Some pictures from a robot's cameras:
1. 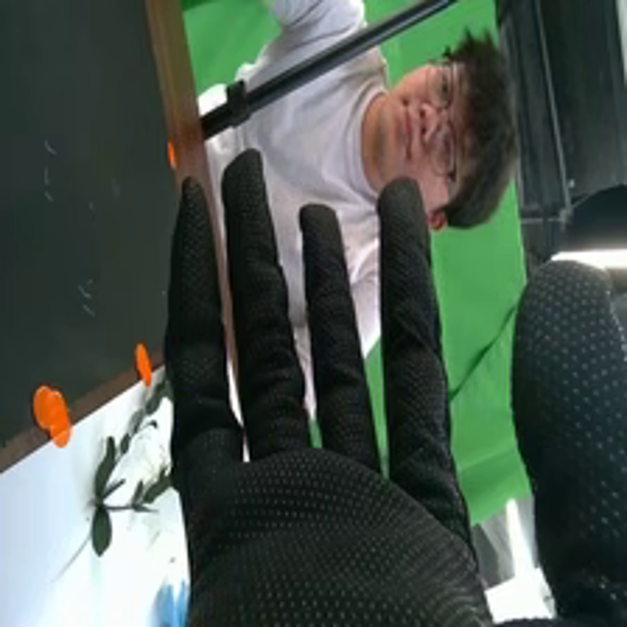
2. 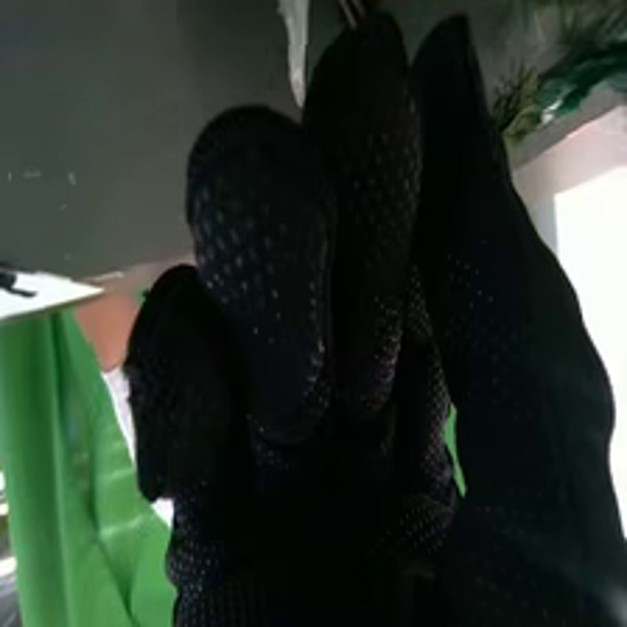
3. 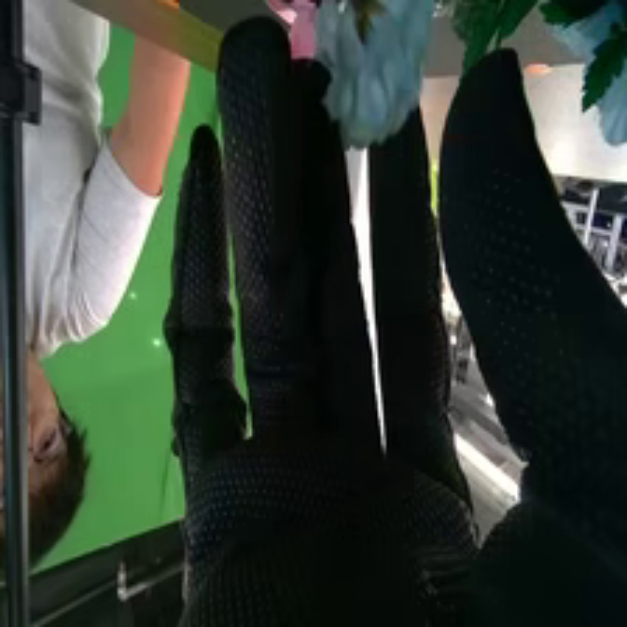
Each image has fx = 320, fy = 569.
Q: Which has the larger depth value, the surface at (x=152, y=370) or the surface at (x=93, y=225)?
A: surface at (x=152, y=370)
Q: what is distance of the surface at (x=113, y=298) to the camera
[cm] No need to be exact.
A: 62
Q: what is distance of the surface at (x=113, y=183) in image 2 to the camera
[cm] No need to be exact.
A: 15
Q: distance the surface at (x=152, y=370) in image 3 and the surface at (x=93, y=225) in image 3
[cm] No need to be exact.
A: 69
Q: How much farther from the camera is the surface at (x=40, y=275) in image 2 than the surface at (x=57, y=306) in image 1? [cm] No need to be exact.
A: 7
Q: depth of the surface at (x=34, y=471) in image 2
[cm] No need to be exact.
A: 112
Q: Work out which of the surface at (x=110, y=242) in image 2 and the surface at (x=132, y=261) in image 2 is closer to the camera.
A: surface at (x=110, y=242) in image 2
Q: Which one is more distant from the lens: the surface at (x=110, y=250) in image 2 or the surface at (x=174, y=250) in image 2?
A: surface at (x=174, y=250) in image 2
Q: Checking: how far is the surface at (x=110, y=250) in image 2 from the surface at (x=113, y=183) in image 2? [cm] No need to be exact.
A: 11
